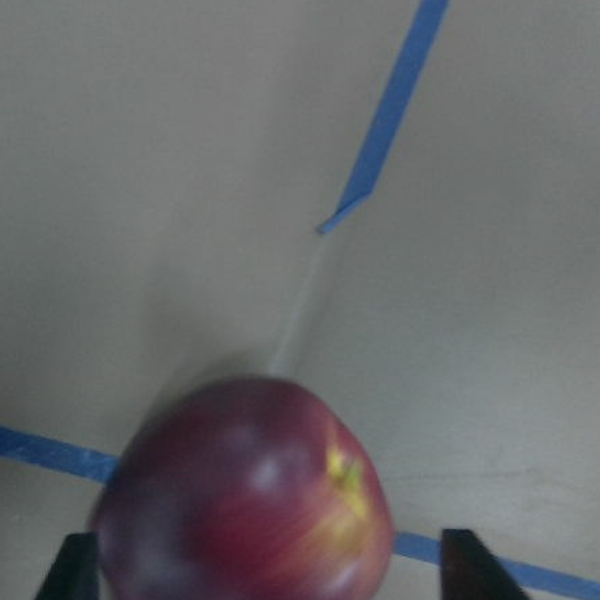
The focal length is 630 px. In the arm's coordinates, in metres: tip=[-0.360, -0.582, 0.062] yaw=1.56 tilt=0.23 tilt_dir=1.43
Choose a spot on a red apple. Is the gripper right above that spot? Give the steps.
Red apple: at (242, 520)
Going straight down, the gripper lands at: (232, 496)
Offset right in the picture ≈ 0.003 m
Offset up in the picture ≈ -0.007 m
Picture right, in the arm's axes = (cos(yaw), sin(yaw)) = (cos(1.56), sin(1.56)) = (0.011, 1.000)
Picture up, in the arm's axes = (-sin(yaw), cos(yaw)) = (-1.000, 0.011)
Move = offset right * picture right + offset up * picture up = 0.003 * (0.011, 1.000) + (-0.007) * (-1.000, 0.011) = (0.007, 0.003) m
New position = tip + move = (-0.360, -0.582) + (0.007, 0.003) = (-0.353, -0.579) m
Length of the move = sqrt(0.007^2 + 0.003^2) = 0.008 m
Lined up (within 0.02 m)? 0.008 < 0.02, so yes
